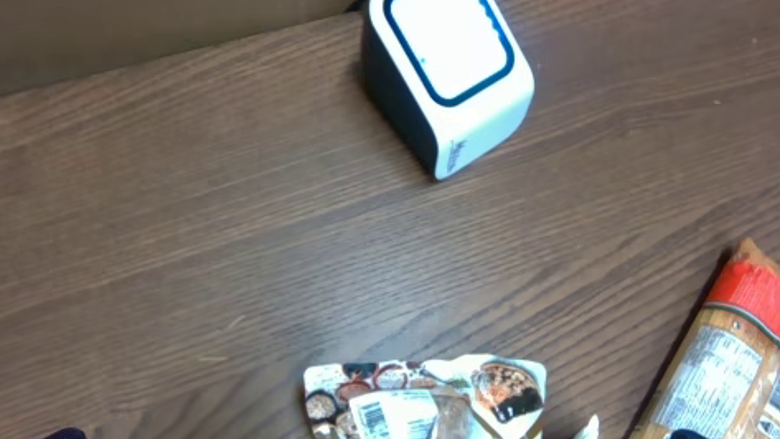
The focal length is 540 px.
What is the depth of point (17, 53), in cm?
37.5
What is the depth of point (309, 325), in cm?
36.8
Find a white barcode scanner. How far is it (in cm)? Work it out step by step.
Location: (449, 78)
Edge pixels: (377, 102), (505, 24)
Size in the image = √((505 - 377)² + (102 - 24)²) = 150 px
Real size ≈ 10.3 cm
Distance = focal length · real size / size in the image = 540 · 10.3 / 150 = 37.1 cm
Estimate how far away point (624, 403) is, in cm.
37.4
